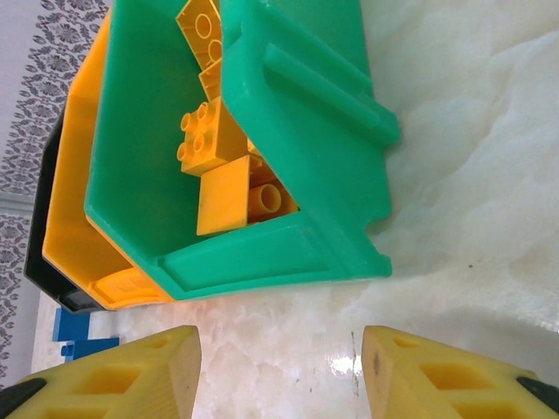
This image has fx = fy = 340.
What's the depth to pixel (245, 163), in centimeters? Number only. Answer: 14.9
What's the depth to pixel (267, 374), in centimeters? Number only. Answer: 16.8
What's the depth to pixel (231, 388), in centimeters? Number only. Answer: 18.7
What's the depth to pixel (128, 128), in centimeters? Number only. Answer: 17.0
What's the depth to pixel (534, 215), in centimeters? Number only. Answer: 9.7
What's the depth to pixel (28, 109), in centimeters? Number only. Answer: 58.3
